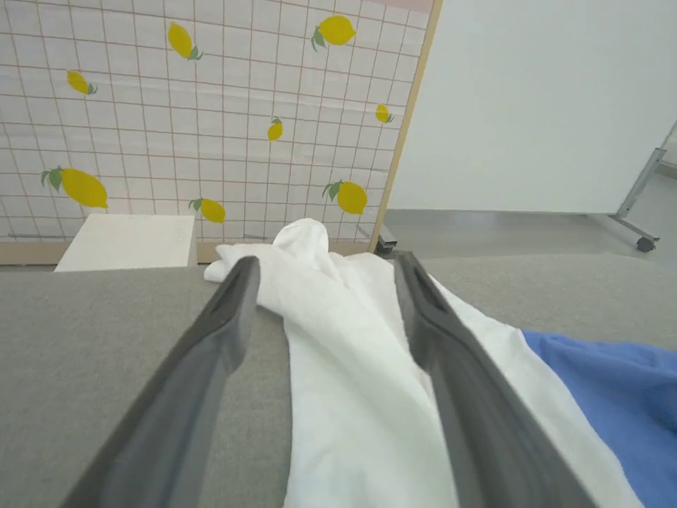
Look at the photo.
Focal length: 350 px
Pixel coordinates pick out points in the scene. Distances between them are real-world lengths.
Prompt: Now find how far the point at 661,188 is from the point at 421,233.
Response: about 1.94 m

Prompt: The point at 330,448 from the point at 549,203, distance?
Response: about 1.40 m

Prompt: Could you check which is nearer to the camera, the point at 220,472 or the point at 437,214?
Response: the point at 220,472

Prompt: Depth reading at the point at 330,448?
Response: about 0.19 m

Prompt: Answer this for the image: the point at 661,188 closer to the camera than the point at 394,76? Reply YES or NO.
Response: NO

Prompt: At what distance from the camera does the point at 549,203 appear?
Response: about 1.31 m

